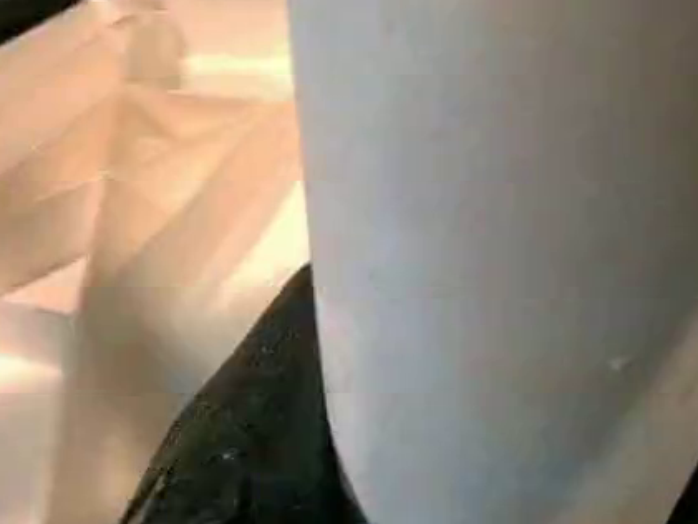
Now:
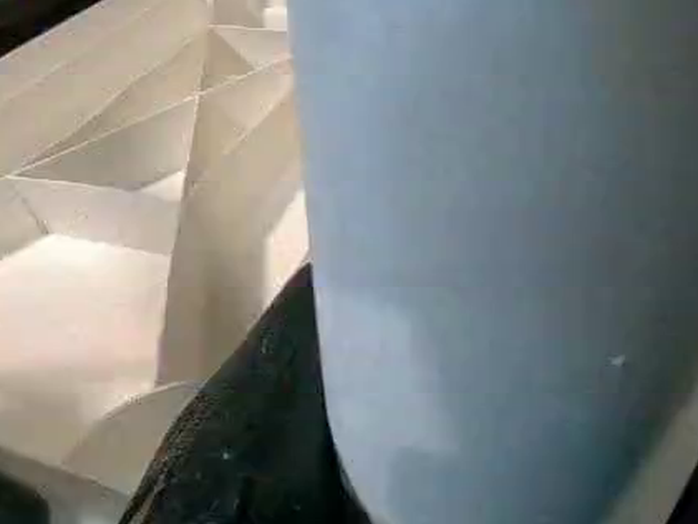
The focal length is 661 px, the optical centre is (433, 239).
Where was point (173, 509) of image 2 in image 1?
on the gripper
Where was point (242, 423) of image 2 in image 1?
on the gripper
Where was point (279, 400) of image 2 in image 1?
on the gripper
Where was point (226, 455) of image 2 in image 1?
on the gripper
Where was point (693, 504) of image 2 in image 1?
on the gripper
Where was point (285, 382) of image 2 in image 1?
on the gripper
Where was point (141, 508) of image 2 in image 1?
on the gripper
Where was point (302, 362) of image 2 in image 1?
on the gripper
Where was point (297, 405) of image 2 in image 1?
on the gripper
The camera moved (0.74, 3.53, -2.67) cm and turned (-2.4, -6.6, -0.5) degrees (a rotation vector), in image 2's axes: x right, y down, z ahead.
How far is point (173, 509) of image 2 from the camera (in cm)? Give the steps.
Same point in image 1: it moves with the camera, so can't triangulate
Estimated depth ≈ 6.2 cm
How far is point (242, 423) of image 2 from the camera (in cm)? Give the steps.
Same point in image 1: it moves with the camera, so can't triangulate
Estimated depth ≈ 7.0 cm
